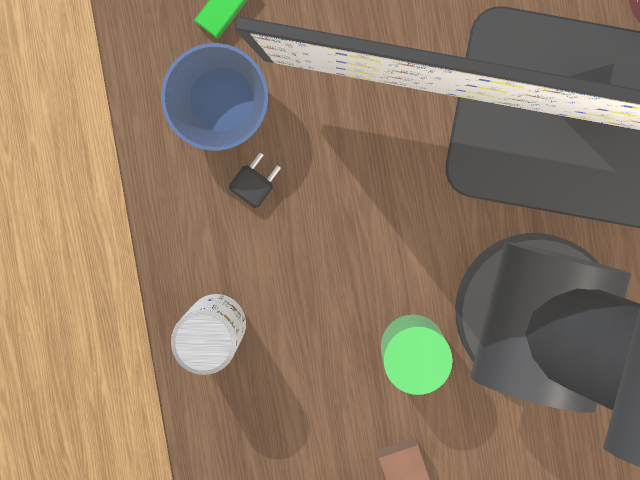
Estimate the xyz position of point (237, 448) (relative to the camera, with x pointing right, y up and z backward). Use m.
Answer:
(-0.074, -0.188, -1.340)

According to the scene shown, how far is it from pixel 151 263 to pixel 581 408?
405 mm

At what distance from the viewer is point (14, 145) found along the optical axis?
2.222 meters

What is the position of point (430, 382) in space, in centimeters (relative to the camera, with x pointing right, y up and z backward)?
(9.3, -11.9, -124.4)

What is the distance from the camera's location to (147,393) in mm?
2244

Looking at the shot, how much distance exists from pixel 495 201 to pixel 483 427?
0.204 m

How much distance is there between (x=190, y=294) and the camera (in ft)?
4.367

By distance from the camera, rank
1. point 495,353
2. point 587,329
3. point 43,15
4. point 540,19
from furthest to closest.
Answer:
point 43,15, point 540,19, point 495,353, point 587,329

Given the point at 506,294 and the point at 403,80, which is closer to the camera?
the point at 403,80

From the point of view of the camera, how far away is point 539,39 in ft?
4.273

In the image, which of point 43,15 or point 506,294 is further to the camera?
point 43,15

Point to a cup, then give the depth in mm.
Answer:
(214, 96), 1315 mm

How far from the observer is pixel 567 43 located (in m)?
1.302

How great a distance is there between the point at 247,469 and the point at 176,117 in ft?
1.070

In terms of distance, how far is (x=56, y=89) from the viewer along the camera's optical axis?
221.5cm

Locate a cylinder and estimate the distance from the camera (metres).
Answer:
(416,355), 1.243 metres

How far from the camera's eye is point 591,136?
4.289 ft

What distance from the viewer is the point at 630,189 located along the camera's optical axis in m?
1.310

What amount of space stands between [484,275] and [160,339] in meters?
0.295
